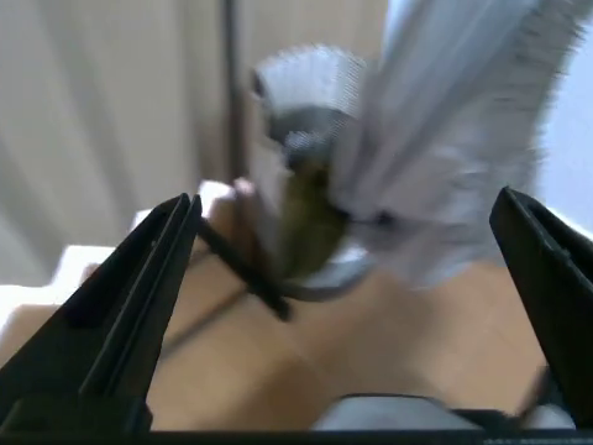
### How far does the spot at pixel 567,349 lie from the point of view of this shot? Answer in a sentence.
The spot at pixel 567,349 sits 163 mm from the camera.

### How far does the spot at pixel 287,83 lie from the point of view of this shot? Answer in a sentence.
The spot at pixel 287,83 sits 957 mm from the camera.

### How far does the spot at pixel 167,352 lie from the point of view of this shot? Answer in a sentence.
The spot at pixel 167,352 sits 887 mm from the camera.

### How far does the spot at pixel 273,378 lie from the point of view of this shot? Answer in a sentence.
The spot at pixel 273,378 sits 874 mm from the camera.

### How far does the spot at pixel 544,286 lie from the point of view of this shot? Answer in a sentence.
The spot at pixel 544,286 sits 190 mm from the camera.

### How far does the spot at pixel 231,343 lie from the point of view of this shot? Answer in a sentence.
The spot at pixel 231,343 sits 917 mm from the camera.

